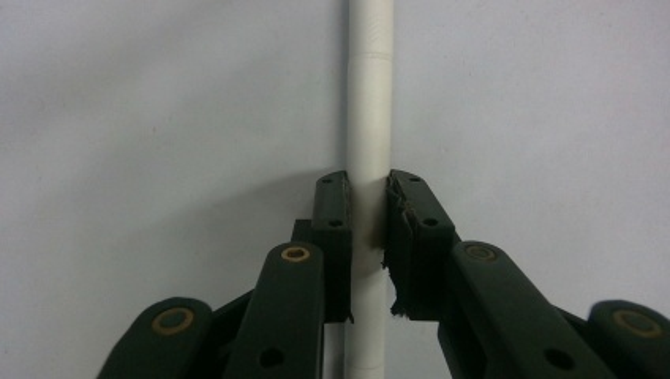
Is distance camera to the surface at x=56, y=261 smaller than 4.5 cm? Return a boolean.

False

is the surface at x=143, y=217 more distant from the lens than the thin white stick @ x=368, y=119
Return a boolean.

True

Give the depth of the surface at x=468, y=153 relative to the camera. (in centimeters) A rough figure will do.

11 cm.

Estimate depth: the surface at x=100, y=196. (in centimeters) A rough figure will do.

10 cm.

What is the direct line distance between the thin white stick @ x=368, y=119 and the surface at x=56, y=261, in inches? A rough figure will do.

4 in.

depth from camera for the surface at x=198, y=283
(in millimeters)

109 mm.

